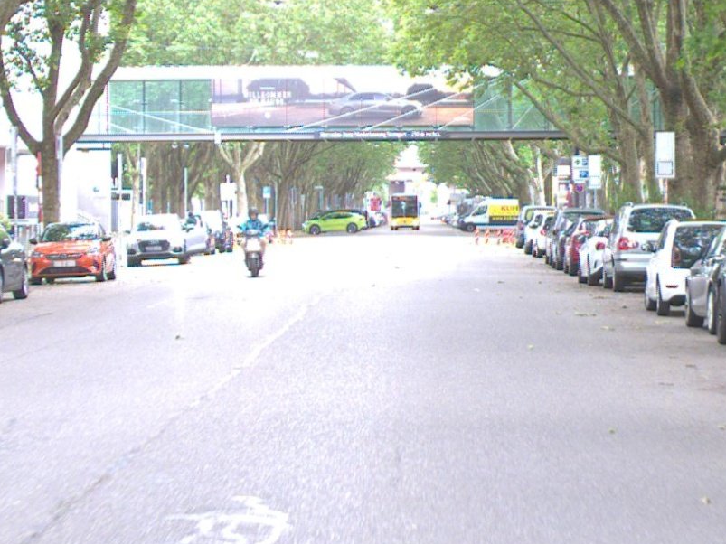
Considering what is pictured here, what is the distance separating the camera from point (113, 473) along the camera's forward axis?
18.4 metres

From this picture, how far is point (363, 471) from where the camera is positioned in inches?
747

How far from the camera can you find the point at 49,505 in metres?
16.4

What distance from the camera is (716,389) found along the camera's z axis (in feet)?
90.9

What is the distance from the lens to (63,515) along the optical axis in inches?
629

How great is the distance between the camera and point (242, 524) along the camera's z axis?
51.5ft

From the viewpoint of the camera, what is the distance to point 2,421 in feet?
76.4
